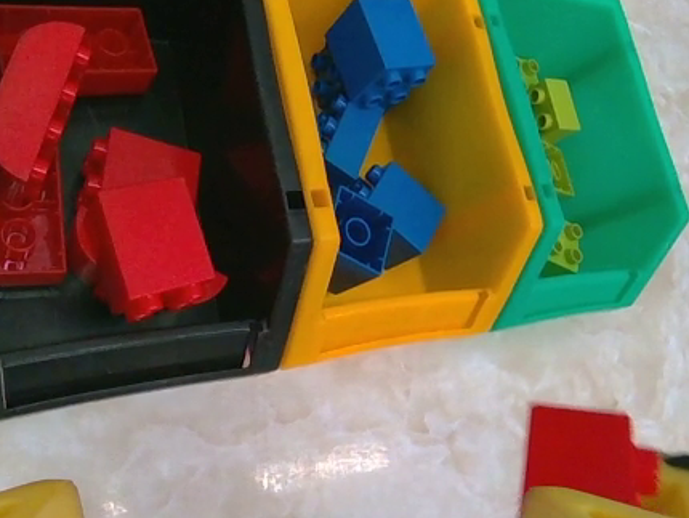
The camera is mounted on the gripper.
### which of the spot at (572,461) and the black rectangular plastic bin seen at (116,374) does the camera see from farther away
black rectangular plastic bin seen at (116,374)

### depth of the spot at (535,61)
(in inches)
15.4

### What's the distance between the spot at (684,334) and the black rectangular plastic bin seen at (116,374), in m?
0.411

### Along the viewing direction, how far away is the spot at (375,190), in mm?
309

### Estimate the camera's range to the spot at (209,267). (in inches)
8.6

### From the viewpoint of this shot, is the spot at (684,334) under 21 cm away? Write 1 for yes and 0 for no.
0

